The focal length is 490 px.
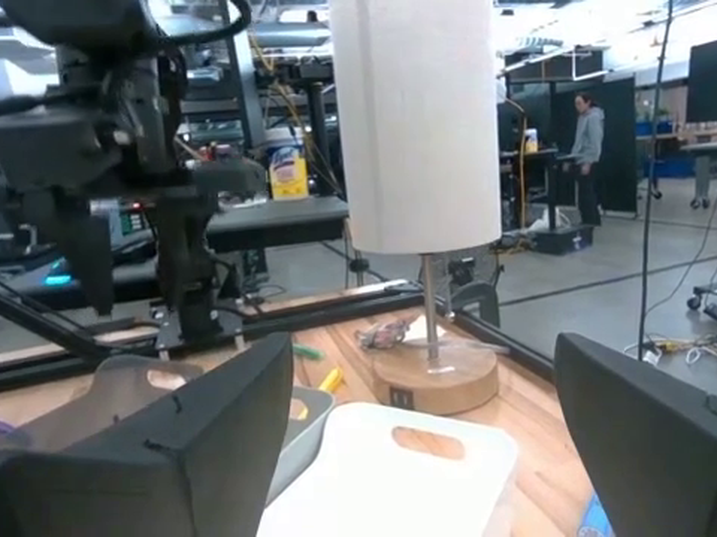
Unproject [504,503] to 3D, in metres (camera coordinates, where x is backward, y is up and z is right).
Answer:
(-0.276, -0.137, 0.085)

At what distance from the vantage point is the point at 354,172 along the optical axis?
1.461 ft

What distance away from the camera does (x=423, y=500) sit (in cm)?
31.0

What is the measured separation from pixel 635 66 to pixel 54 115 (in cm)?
572.4

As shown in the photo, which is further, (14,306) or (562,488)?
(14,306)

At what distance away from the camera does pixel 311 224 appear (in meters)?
1.073

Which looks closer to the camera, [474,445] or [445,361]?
[474,445]

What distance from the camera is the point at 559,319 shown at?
3091 mm

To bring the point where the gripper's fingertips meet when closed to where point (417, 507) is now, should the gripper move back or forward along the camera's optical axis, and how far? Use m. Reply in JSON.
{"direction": "forward", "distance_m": 0.196}

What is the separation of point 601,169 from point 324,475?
16.661ft

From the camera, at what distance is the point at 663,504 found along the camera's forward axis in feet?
0.230

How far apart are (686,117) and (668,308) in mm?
1196

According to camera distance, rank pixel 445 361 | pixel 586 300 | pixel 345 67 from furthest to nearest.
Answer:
pixel 586 300 > pixel 445 361 > pixel 345 67

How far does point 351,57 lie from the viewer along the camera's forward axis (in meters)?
0.403

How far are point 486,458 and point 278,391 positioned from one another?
0.848 feet

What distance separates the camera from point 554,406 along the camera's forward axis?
1.559 feet

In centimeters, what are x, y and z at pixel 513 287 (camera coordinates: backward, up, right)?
(-386.8, -15.2, 125.6)

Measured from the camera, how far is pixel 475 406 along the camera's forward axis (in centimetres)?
49.2

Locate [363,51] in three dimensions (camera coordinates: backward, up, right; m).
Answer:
(-0.392, 0.176, 0.005)

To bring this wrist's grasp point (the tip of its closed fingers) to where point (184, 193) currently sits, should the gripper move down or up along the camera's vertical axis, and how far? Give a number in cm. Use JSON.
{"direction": "up", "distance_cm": 6.7}

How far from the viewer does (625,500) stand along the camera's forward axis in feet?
0.261

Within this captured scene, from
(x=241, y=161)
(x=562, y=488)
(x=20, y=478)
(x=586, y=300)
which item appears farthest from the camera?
(x=586, y=300)

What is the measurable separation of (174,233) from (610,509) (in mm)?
299

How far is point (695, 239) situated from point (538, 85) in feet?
7.096

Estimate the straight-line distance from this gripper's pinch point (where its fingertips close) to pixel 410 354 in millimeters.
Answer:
459

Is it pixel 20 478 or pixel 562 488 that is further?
pixel 562 488

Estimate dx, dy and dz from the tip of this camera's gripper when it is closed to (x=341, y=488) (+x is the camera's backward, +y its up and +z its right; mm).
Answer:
(-208, -125, -27)
